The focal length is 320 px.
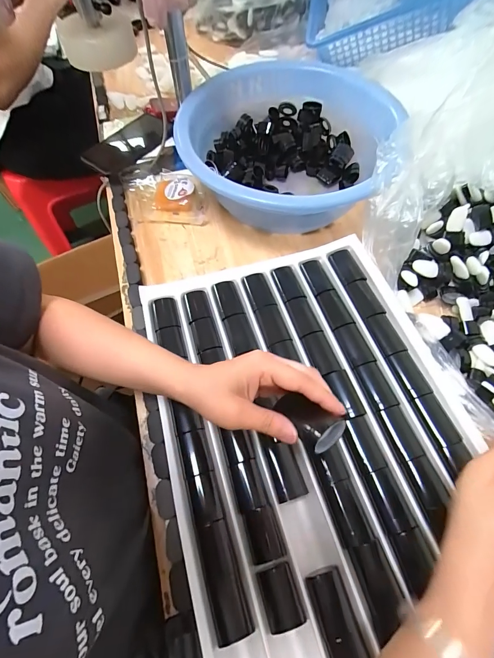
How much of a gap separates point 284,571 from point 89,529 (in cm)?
18.7

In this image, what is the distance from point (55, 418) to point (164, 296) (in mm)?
235

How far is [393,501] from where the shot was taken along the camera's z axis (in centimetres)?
32.7

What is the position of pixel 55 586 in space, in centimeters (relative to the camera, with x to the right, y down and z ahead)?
(-11.3, 15.3, 19.0)

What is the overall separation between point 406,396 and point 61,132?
1152mm

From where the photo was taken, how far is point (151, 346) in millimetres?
316

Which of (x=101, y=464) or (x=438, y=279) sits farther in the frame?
(x=438, y=279)

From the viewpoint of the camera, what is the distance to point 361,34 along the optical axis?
704mm

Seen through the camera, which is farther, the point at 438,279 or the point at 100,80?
the point at 100,80

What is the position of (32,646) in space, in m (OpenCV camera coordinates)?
(-0.109, 0.162, 0.164)

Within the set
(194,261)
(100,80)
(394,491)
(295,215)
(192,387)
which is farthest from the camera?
(100,80)

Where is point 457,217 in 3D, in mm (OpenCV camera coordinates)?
(304, -161, 462)

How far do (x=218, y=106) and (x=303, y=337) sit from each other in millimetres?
465

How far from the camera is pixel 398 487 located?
0.334 metres

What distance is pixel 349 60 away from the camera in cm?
78.0

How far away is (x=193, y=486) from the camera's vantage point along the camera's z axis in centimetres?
33.5

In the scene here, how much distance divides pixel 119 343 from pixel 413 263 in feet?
1.314

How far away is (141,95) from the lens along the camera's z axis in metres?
0.718

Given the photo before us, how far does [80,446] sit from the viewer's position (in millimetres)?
262

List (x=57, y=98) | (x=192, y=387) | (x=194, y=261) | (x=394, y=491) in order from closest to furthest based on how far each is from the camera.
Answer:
1. (x=192, y=387)
2. (x=394, y=491)
3. (x=194, y=261)
4. (x=57, y=98)

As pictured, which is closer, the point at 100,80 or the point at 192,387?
the point at 192,387

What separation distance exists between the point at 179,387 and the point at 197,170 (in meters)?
0.302

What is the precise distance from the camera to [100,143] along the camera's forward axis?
588 mm
